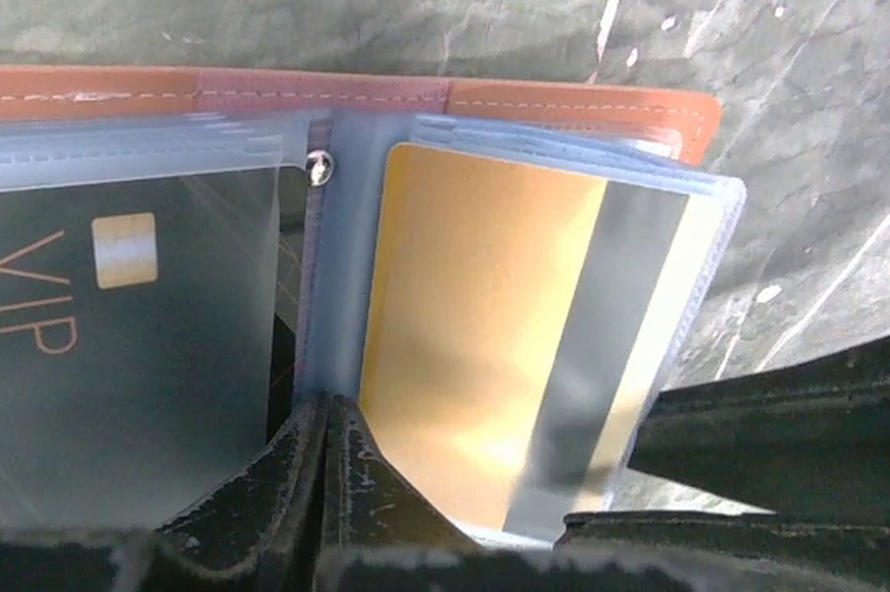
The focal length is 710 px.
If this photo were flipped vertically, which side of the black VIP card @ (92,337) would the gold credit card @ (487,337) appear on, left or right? right
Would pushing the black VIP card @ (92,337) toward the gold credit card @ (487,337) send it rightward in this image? yes
